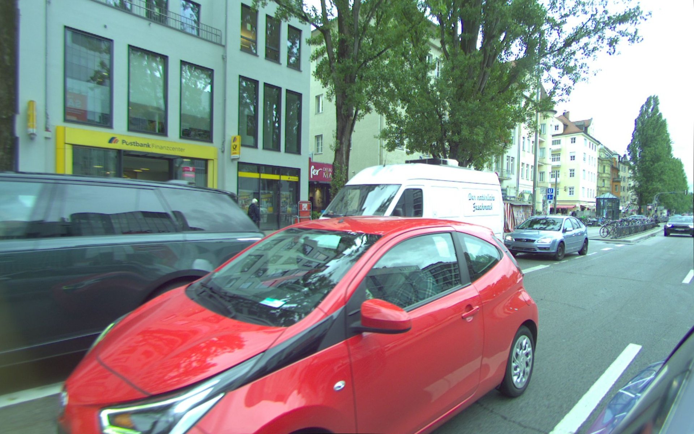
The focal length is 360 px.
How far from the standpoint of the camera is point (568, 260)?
11.5 metres

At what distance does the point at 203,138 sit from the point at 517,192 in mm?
44069

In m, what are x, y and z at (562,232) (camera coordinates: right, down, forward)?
(7.36, 0.63, 11.99)

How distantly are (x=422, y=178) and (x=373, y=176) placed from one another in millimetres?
952

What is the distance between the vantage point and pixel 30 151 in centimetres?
1284

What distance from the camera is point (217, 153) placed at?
17.9 meters

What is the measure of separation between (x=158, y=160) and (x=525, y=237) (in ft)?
53.7

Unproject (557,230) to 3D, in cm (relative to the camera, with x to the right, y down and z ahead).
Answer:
(719, 58, 1201)

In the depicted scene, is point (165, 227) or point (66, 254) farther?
point (165, 227)

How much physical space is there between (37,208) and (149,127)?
60.5 feet

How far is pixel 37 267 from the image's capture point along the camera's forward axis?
2.86 m

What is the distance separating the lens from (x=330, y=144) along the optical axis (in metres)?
12.3

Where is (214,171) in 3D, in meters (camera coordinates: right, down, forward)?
(-6.32, -1.96, 17.75)

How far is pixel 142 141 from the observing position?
15.5m

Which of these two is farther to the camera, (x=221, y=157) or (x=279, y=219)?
(x=279, y=219)

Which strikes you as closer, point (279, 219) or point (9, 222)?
point (9, 222)

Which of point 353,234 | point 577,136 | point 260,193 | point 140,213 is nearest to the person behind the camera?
point 353,234

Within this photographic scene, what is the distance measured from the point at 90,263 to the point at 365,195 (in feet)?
19.0

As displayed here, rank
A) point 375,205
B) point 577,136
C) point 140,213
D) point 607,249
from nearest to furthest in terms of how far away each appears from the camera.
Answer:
point 140,213 → point 375,205 → point 607,249 → point 577,136

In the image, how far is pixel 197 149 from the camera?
17.1m

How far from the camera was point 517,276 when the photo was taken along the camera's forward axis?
8.50 meters

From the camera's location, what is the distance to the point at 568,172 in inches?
3019

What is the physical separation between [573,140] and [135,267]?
89.9 metres
